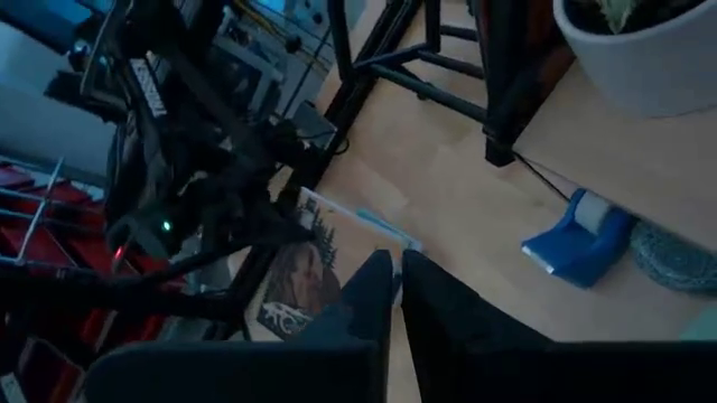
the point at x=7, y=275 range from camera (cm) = 54.2
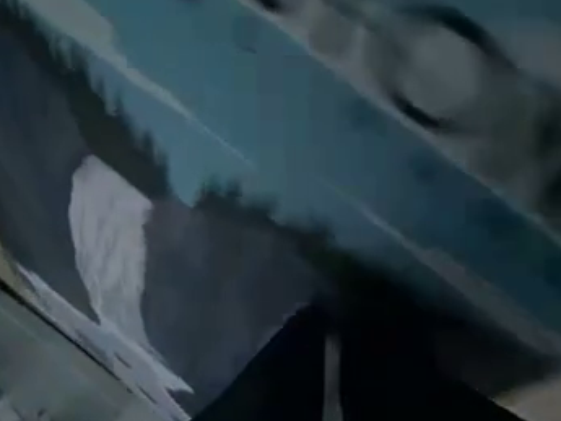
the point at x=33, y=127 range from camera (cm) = 13.4
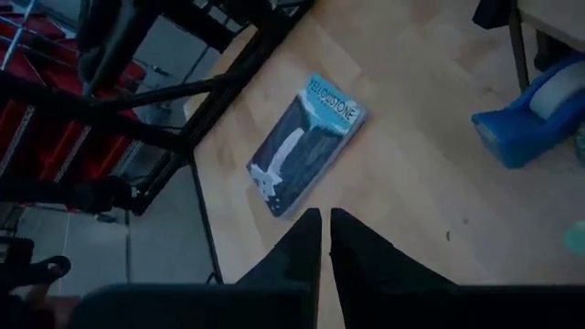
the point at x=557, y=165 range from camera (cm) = 27.4
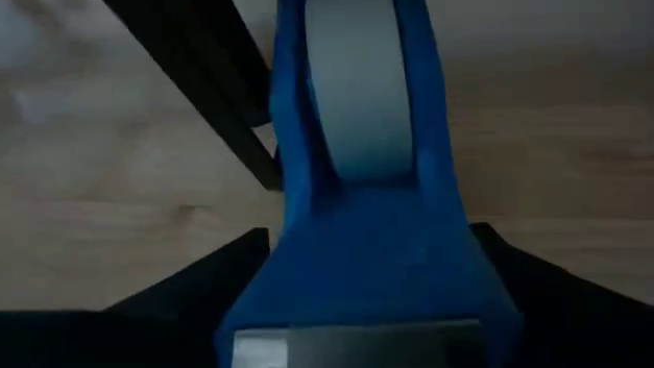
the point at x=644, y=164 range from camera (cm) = 10.2
